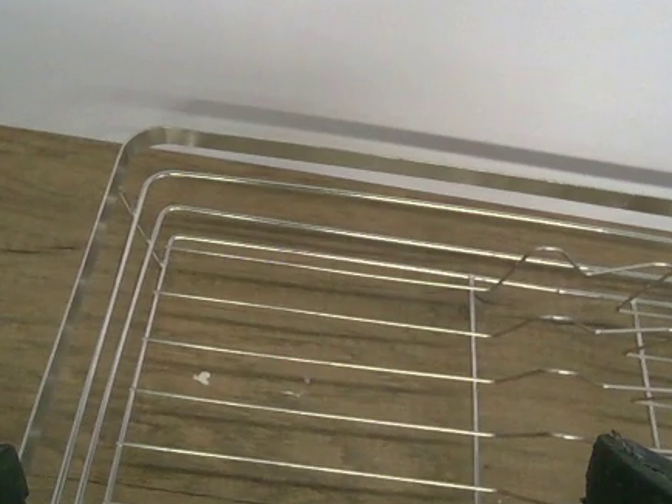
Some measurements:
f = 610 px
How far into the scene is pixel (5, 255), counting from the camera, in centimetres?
38.2 centimetres.
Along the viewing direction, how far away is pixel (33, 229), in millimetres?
394 millimetres.
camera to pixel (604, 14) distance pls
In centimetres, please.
31.6 centimetres.
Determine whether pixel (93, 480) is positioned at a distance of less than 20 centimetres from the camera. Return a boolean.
False
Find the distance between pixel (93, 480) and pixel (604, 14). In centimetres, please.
36.8 centimetres.
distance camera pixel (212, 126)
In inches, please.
16.3 inches.
